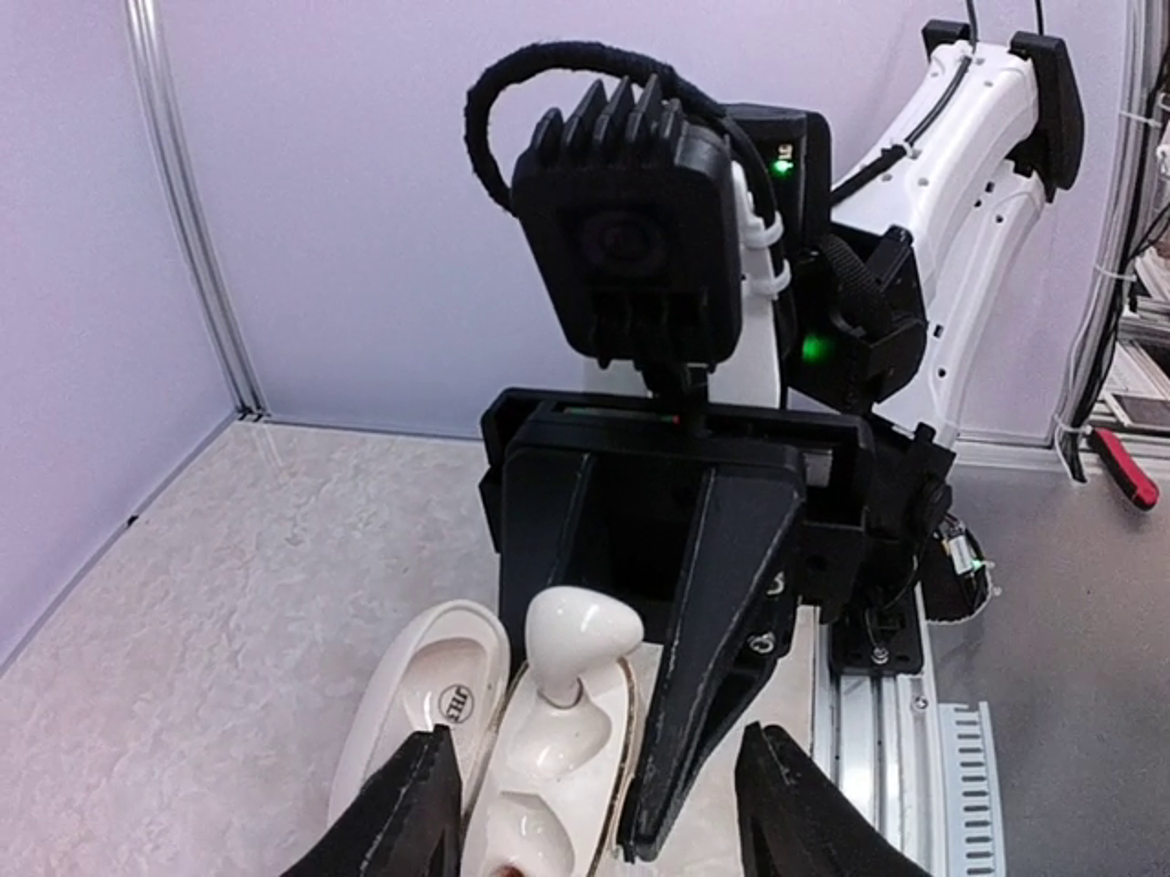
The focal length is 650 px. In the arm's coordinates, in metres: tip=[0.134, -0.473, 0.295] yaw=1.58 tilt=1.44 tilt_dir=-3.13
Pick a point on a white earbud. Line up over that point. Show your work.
White earbud: pixel (578, 629)
Spot straight below the gripper: (594, 758)
Error right in the image ≈ -0.001 m
Error up in the image ≈ 0.015 m
Image right, in the arm's axes = (cos(yaw), sin(yaw)) = (cos(1.58), sin(1.58)) = (-0.009, 1.000)
Image up, in the arm's axes = (-sin(yaw), cos(yaw)) = (-1.000, -0.009)
Move = error right × image right + error up × image up = -0.001 × (-0.009, 1.000) + 0.015 × (-1.000, -0.009) = (-0.015, -0.001) m
Target = tip + move = (0.134, -0.473) + (-0.015, -0.001) = (0.119, -0.474) m
Distance to move = √((-0.015)² + (-0.001)²) = 0.015 m
Lined up to begin with (within 0.02 m)? 0.015 < 0.02, so yes
